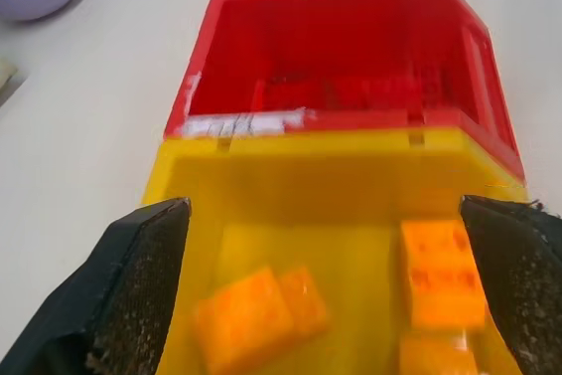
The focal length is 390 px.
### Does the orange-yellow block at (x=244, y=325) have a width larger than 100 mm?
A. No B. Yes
A

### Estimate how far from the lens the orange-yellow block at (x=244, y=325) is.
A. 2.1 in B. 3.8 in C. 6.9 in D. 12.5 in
C

